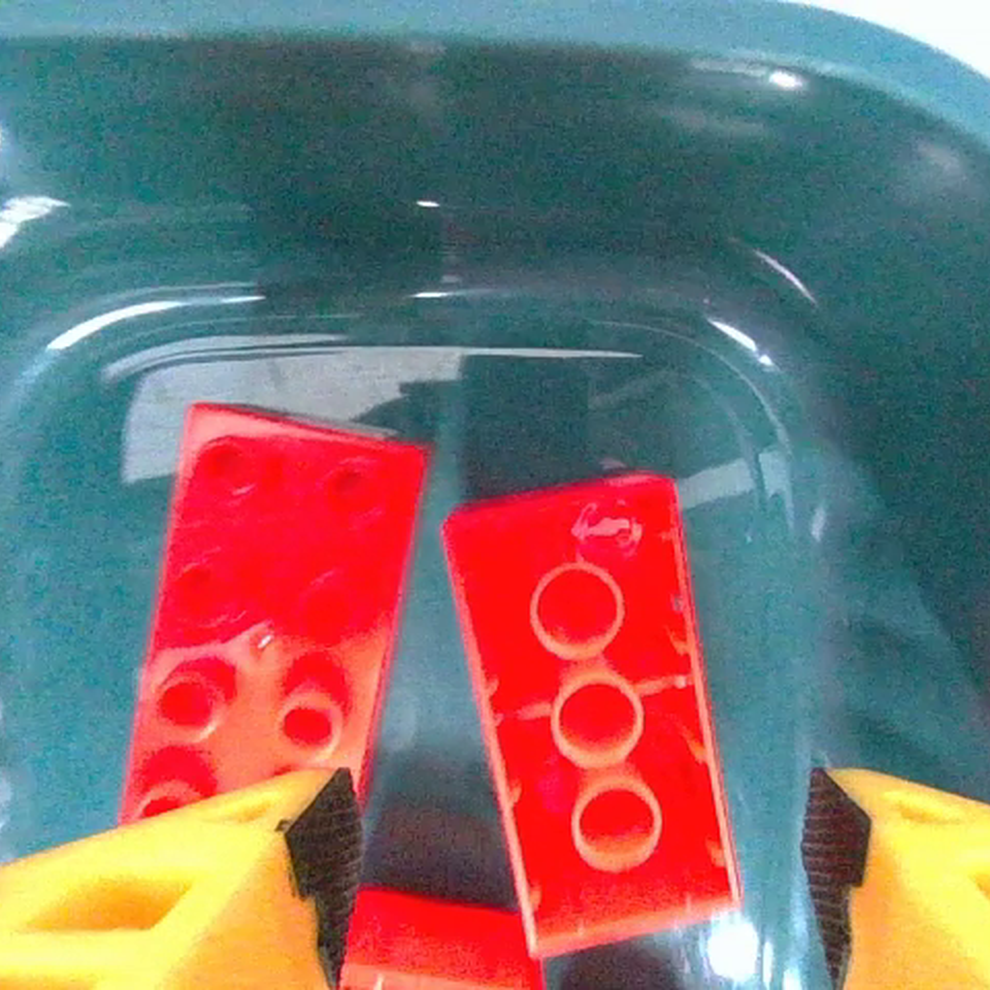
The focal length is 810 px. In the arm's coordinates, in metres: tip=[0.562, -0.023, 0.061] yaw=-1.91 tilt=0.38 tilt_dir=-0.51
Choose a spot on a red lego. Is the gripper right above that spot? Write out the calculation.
Red lego: pixel (590, 700)
Where the gripper would land: (573, 741)
Error right in the image ≈ 0.002 m
Error up in the image ≈ 0.006 m
Image right, in the arm's axes = (cos(yaw), sin(yaw)) = (cos(-1.91), sin(-1.91)) = (-0.333, -0.943)
Image up, in the arm's axes = (-sin(yaw), cos(yaw)) = (0.943, -0.333)
Move = error right · image right + error up · image up = 0.002 · (-0.333, -0.943) + 0.006 · (0.943, -0.333) = (0.005, -0.004) m
Target = tip + move = (0.562, -0.023) + (0.005, -0.004) = (0.567, -0.027) m
Distance to move = √(0.005² + (-0.004)²) = 0.006 m
Lined up (within 0.02 m)? 0.006 < 0.02, so yes
